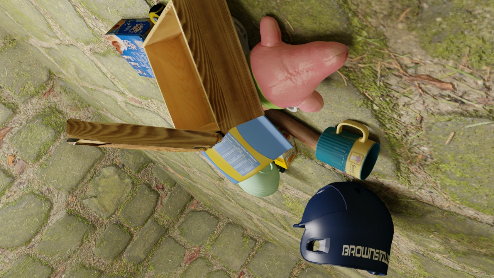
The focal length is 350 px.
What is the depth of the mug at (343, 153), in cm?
72.9
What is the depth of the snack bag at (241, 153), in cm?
88.6
